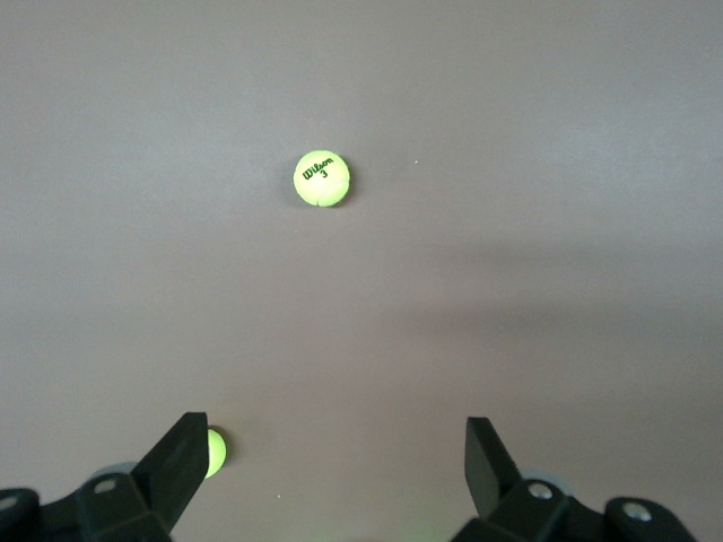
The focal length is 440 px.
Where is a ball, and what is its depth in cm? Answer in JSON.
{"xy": [322, 175], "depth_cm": 51.6}
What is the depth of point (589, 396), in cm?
62.3
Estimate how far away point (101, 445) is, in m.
0.65
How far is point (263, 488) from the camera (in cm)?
66.0
